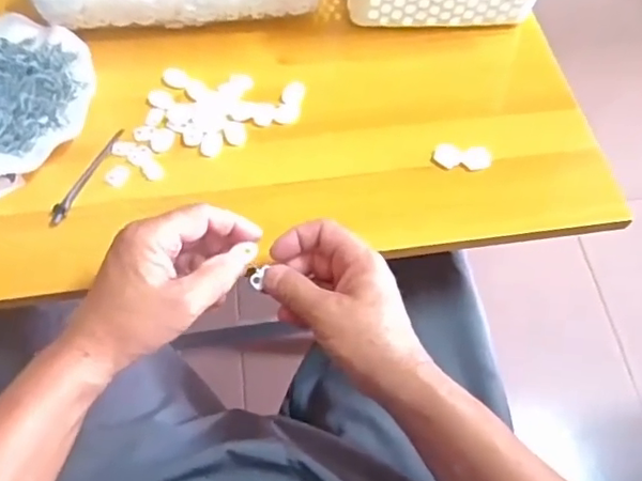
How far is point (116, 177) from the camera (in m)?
0.514
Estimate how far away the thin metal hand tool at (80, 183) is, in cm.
51.1
